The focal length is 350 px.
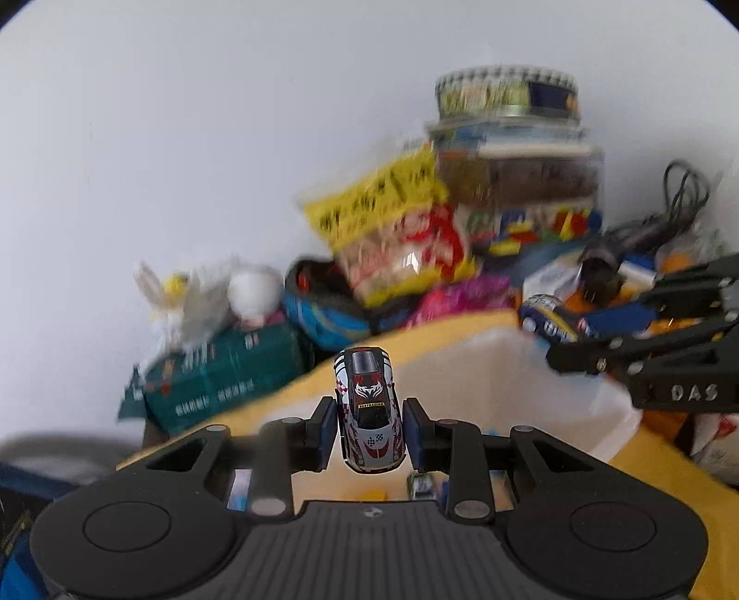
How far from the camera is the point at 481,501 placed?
0.06 m

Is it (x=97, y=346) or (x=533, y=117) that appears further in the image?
(x=97, y=346)

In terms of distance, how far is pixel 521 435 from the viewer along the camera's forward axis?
0.298ft

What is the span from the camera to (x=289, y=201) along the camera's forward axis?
564mm

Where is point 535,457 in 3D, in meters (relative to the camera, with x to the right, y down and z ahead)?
(0.042, 0.033, 0.077)

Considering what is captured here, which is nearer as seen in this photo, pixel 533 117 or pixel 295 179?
pixel 533 117

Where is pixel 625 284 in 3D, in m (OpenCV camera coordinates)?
(0.373, -0.067, 0.404)

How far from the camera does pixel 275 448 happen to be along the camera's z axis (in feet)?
0.28

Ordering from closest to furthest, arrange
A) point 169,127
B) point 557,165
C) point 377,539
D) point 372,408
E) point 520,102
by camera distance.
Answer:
point 377,539 → point 372,408 → point 520,102 → point 169,127 → point 557,165

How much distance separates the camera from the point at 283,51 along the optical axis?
43.3cm

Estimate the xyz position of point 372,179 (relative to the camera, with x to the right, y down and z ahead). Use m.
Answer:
(0.003, -0.256, 0.551)

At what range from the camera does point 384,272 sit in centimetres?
53.2

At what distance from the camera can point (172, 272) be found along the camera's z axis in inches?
20.91

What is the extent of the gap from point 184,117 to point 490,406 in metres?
0.62

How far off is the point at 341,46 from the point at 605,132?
0.51 m

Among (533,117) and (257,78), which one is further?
(257,78)

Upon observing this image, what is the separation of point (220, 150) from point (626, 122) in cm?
74.1

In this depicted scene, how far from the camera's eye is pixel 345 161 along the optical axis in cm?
55.6

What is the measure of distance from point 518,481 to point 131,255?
63.5 cm

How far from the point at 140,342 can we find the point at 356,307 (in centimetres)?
42.4

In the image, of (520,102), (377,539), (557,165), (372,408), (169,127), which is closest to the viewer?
(377,539)

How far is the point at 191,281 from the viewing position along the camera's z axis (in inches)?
17.85

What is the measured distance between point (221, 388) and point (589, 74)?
0.86m
